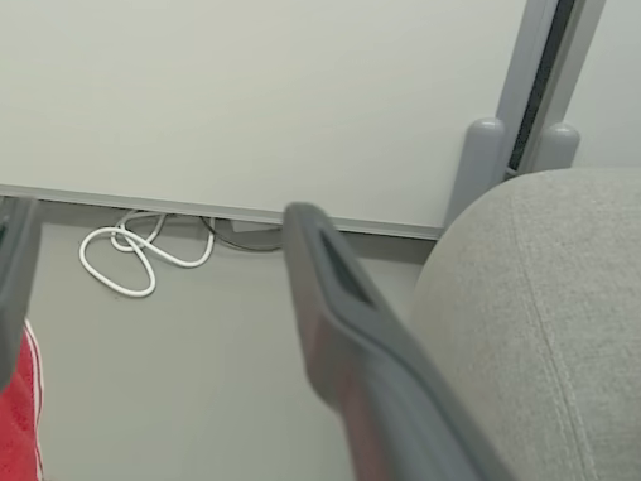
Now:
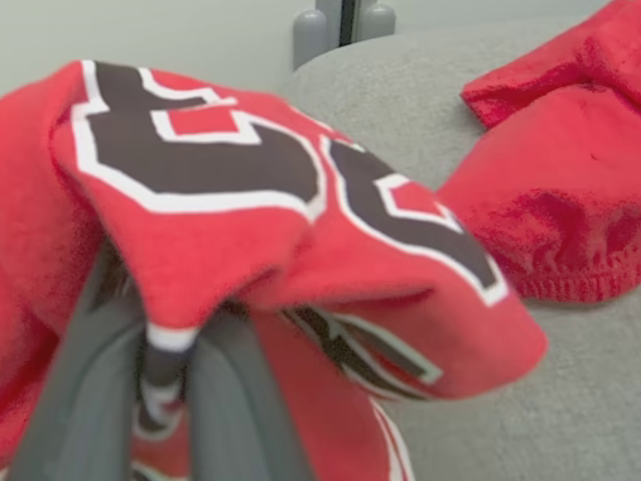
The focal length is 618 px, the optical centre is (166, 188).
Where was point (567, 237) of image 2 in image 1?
out of view
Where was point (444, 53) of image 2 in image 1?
out of view
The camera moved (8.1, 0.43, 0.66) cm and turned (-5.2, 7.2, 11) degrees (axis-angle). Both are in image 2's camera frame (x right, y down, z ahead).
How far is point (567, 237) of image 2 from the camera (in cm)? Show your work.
Same point in image 1: out of view, so can't triangulate
Estimated depth ≈ 20.5 cm
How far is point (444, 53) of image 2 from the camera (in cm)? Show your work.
Same point in image 1: out of view, so can't triangulate
Estimated depth ≈ 39.1 cm
